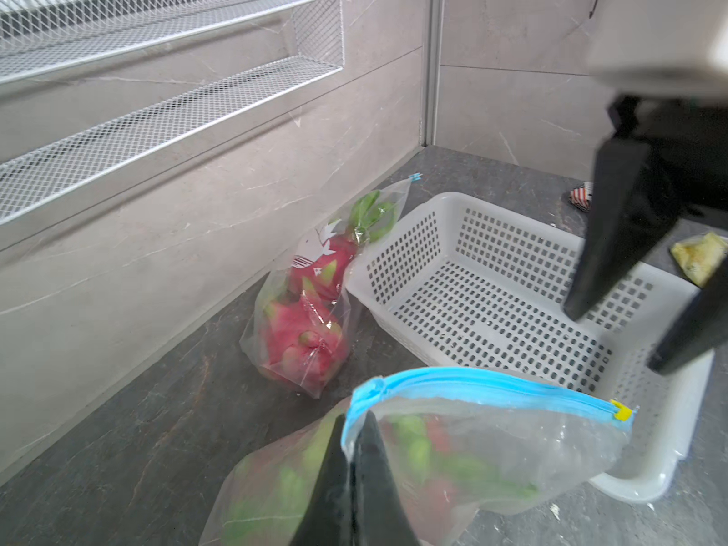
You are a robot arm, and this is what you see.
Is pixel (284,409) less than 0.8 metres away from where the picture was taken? yep
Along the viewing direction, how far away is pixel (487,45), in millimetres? ~708 millimetres
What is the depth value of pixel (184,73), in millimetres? ~393 millimetres
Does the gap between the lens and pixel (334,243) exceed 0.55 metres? nope
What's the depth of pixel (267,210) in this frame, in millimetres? ~578 millimetres
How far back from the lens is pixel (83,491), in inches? ~14.3 inches
